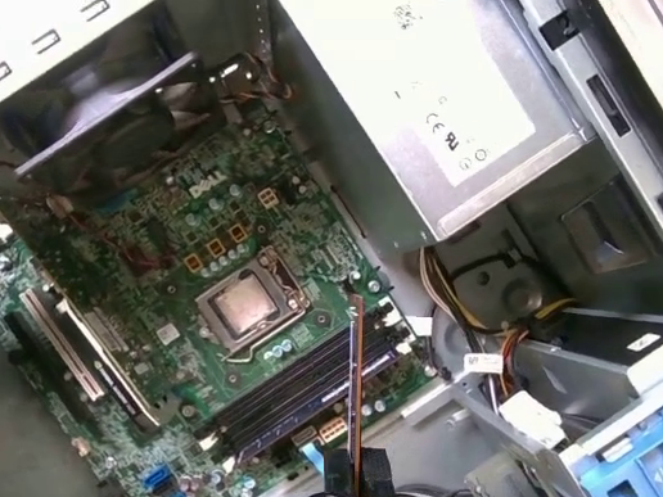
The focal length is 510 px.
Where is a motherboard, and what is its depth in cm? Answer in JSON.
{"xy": [175, 319], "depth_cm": 35.5}
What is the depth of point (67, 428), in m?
0.356
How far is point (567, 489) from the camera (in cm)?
23.8
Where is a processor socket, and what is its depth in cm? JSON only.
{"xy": [260, 297], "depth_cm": 35.1}
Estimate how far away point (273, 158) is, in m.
0.351
